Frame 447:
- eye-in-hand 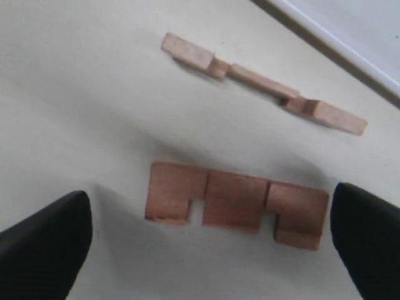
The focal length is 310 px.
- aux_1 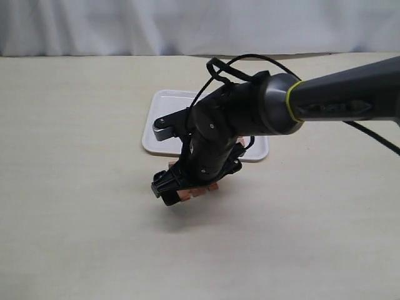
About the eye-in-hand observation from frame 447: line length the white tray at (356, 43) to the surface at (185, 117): 7.5cm
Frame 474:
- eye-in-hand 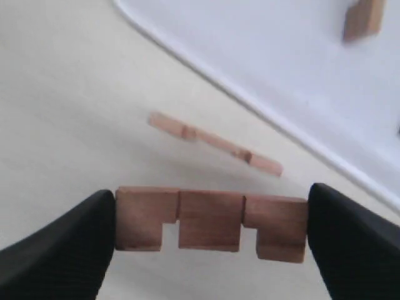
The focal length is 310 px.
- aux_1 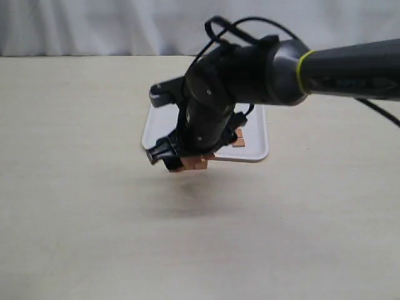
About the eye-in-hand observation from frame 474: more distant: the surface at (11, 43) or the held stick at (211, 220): the surface at (11, 43)
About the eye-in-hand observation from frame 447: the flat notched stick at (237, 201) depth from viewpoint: 12.4cm
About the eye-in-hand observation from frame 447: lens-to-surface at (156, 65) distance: 12.8cm
